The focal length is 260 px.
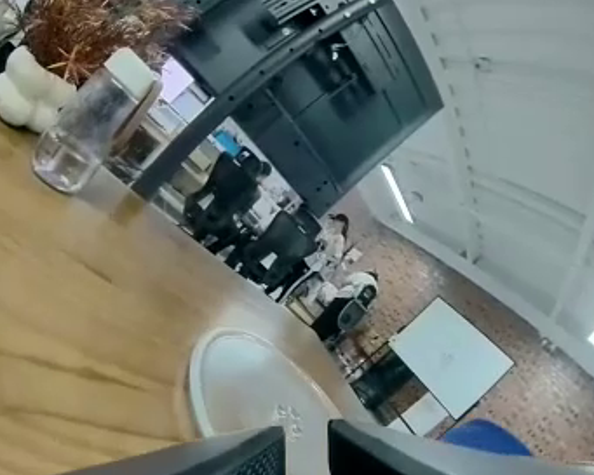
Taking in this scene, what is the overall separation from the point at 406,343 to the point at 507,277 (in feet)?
6.21

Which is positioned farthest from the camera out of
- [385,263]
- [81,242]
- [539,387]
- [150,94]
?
[385,263]

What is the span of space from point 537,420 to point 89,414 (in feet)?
13.06

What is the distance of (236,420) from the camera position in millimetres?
179

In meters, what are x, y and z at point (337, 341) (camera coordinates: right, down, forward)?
(0.596, 1.538, 3.627)

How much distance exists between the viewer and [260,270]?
8.491ft

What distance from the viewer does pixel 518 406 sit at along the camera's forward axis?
2114 mm

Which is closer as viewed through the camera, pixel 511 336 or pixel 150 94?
pixel 150 94

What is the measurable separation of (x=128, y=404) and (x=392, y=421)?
11.471 ft

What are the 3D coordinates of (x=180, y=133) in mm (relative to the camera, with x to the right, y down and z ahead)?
(-262, -245, 577)

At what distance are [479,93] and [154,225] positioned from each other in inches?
107.15

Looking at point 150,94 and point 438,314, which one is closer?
point 150,94

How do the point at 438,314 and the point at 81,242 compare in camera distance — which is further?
the point at 438,314

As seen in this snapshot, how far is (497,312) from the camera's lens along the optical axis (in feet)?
9.73

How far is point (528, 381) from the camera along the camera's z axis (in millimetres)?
2223

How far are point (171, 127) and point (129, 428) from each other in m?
2.47

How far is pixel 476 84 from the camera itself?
1935mm

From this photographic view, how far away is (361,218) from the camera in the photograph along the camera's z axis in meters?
4.90

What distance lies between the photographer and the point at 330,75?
748 mm

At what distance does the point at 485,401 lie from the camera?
2.36 m

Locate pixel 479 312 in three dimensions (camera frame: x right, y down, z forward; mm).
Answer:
(2581, 949, 3099)

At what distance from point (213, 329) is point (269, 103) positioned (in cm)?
64.2

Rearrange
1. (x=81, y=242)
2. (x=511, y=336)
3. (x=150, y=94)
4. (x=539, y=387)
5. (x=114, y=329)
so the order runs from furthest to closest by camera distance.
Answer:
(x=511, y=336) > (x=539, y=387) > (x=150, y=94) > (x=81, y=242) > (x=114, y=329)
